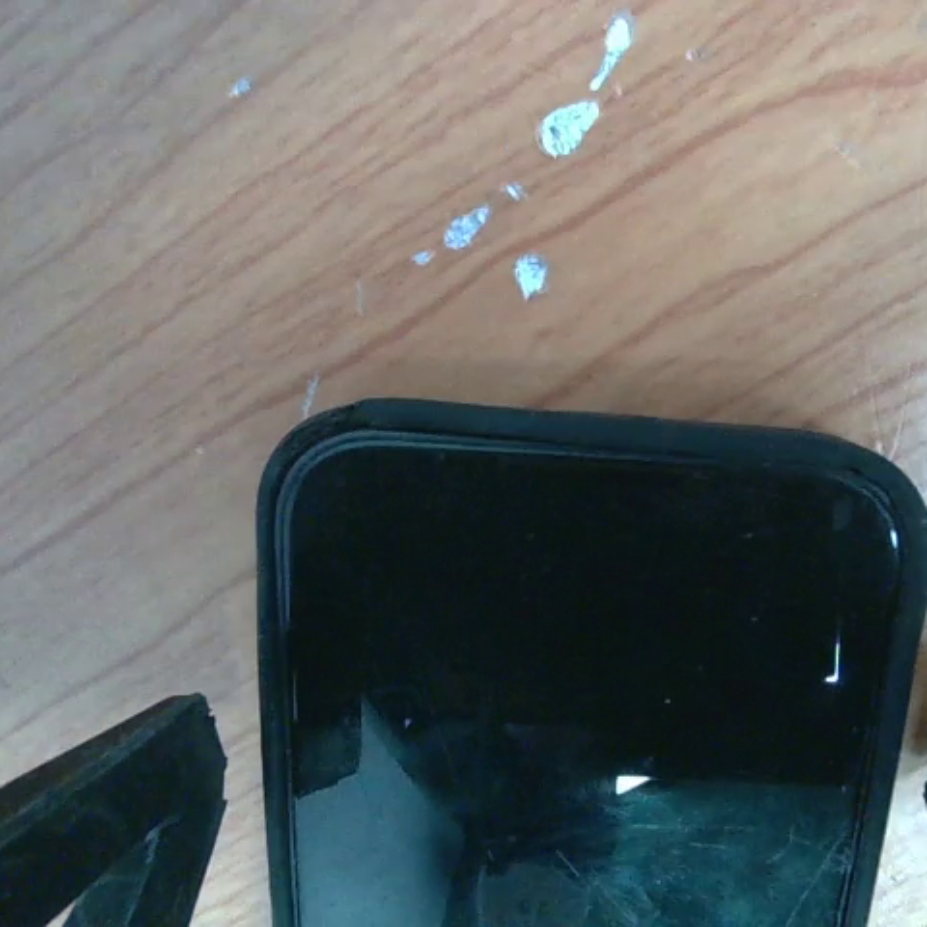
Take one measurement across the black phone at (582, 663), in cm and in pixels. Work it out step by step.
Actual size ≈ 7.6 cm
Edge pixels: (261, 663), (912, 663)
Size in the image = 912 - 261 = 651 px
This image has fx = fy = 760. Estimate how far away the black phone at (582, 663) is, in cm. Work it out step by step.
Depth = focal length * actual size / size in the image = 760 * 7.6 / 651 = 8.9 cm
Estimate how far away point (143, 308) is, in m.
0.092
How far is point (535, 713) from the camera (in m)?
0.089
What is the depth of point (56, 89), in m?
0.086
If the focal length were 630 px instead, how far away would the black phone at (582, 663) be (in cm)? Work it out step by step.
Depth = focal length * actual size / size in the image = 630 * 7.6 / 651 = 7.4 cm
